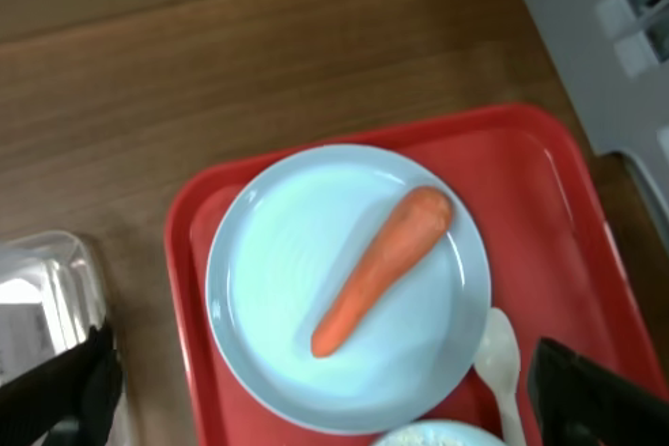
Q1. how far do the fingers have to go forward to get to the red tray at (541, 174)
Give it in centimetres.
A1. 23.2 centimetres

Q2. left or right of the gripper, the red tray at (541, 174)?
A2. right

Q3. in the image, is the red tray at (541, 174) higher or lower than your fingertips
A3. higher

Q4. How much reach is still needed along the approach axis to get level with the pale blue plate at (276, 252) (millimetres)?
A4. 190 millimetres

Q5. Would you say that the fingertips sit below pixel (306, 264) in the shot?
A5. yes

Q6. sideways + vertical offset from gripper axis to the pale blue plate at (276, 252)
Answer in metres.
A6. 0.033 metres to the left, then 0.093 metres down

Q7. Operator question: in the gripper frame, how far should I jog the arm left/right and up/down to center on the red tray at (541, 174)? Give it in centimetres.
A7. 16.2 centimetres to the right, then 5.2 centimetres down

